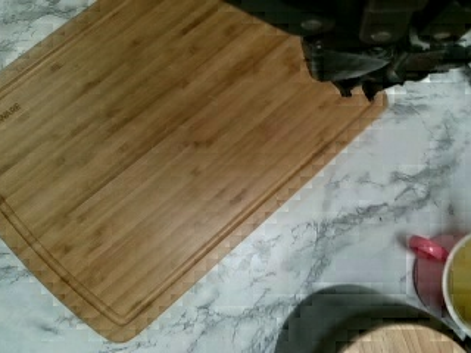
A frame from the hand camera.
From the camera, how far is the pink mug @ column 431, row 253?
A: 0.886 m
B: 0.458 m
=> B
